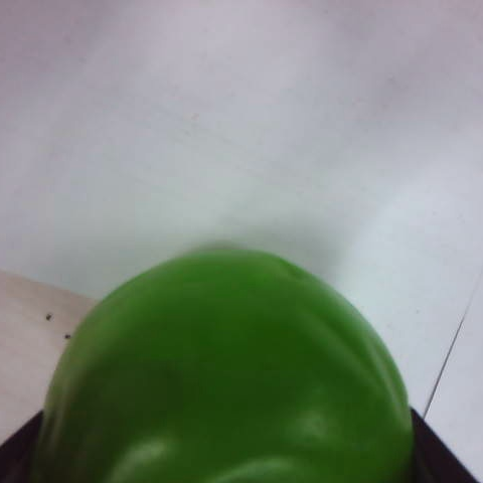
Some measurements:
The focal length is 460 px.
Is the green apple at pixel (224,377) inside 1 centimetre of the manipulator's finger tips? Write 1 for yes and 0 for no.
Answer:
0
